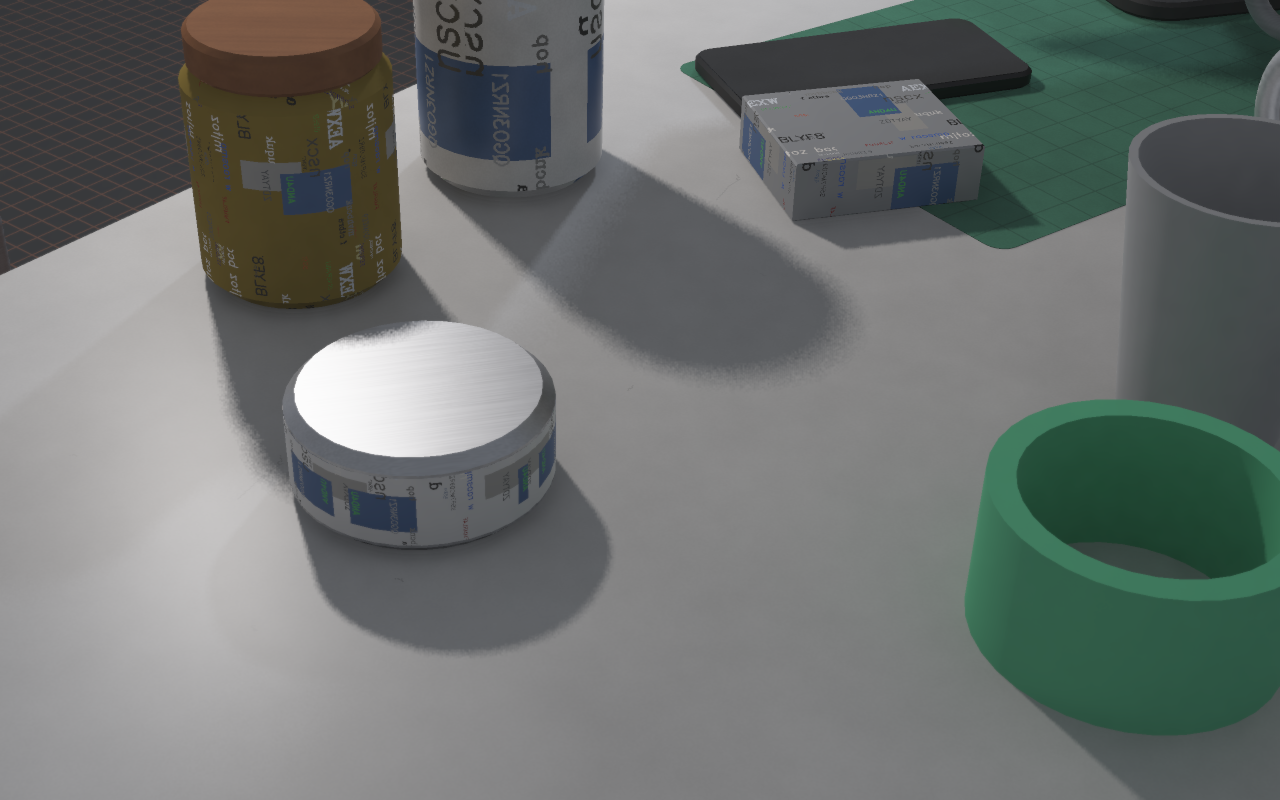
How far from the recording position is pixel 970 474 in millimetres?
586

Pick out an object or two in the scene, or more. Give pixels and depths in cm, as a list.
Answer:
- box [859, 149]: 72.5 cm
- cup [1204, 270]: 55.0 cm

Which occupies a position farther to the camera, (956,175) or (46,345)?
(956,175)

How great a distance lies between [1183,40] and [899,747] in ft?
1.756

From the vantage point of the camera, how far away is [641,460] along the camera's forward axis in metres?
0.588

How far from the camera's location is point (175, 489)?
0.569 metres

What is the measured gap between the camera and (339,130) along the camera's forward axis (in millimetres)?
623

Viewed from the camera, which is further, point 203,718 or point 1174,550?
point 1174,550

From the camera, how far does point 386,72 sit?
2.105 ft

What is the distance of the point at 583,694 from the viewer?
49.6 cm

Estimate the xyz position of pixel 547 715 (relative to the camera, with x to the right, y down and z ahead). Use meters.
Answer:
(-0.025, 0.086, 0.489)

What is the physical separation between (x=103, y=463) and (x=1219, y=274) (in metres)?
0.357

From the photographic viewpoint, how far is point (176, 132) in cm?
264.1

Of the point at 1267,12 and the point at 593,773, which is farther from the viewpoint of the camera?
the point at 1267,12

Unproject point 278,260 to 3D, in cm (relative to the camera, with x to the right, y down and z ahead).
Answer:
(-13.0, -5.0, 64.3)

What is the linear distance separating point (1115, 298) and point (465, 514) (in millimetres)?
285

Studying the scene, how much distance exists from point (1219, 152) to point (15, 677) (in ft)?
1.358

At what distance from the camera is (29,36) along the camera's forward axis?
9.583ft
